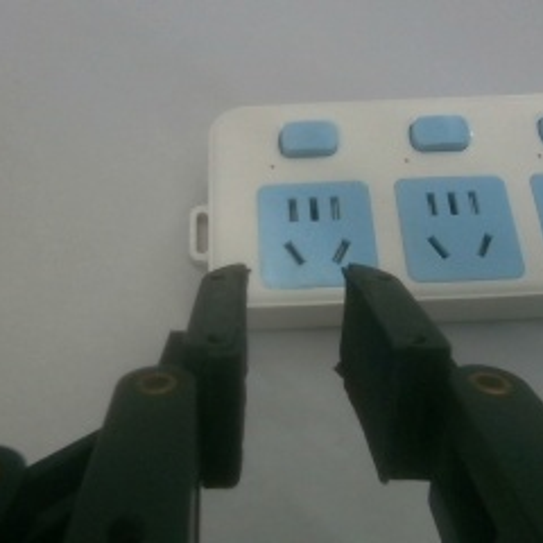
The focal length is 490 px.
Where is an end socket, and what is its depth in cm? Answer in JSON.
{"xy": [315, 229], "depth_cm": 14.8}
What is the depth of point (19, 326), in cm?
17.0
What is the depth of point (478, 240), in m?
0.14
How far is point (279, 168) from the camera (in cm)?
15.6
